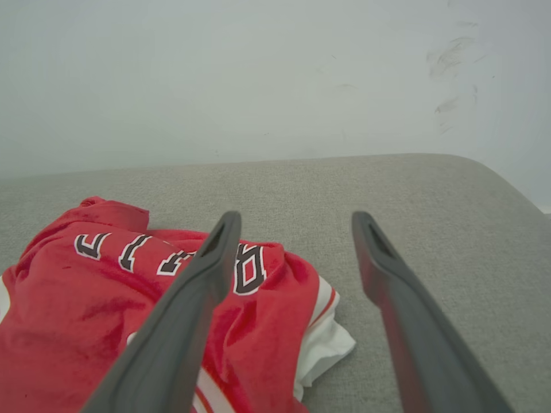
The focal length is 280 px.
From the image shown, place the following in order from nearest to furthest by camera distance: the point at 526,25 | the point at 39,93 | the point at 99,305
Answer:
the point at 99,305, the point at 526,25, the point at 39,93

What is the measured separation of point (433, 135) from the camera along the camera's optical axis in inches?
22.36

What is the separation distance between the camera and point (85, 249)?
212mm

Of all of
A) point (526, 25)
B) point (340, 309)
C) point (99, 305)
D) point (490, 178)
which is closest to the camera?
point (99, 305)

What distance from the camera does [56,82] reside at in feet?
1.74

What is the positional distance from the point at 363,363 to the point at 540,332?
141mm

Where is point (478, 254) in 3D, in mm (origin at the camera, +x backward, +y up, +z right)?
(-255, -47, 195)

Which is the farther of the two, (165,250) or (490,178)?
(490,178)

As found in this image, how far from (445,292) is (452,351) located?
7.89 inches

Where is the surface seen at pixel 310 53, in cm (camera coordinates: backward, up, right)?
(-48.9, 27.2, 6.3)

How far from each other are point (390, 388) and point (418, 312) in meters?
0.15

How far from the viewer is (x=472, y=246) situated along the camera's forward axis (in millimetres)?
263

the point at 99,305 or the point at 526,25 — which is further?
the point at 526,25

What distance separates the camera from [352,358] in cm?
19.4

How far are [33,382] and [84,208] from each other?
0.13 meters

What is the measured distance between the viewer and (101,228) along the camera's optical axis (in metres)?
0.23

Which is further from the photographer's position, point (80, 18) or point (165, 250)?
point (80, 18)

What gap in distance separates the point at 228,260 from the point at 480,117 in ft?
2.17

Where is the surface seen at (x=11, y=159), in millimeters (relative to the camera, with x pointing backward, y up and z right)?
(-625, 103, -575)

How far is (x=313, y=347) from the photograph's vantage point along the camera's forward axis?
0.577ft

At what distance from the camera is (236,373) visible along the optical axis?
0.497 ft

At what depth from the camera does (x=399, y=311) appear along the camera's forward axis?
7.0 centimetres

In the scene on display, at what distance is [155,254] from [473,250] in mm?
284
